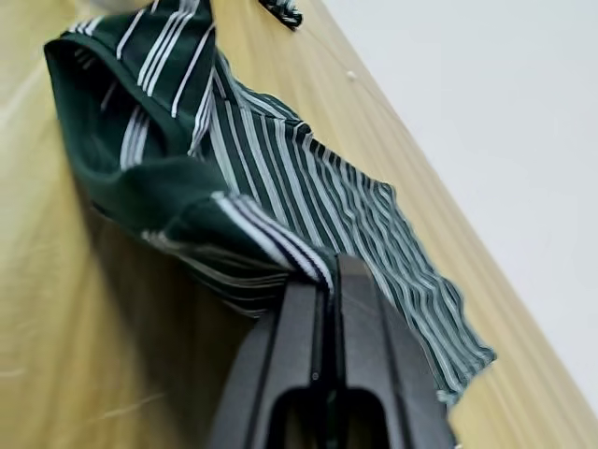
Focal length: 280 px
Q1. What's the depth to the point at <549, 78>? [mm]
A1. around 588 mm

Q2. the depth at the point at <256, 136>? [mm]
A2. around 234 mm

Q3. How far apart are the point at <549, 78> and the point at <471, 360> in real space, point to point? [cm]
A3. around 64.9 cm

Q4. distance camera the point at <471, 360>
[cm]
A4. around 30.0 cm

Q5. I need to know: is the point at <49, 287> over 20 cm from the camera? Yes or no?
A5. no

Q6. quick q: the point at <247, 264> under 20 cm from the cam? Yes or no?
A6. yes

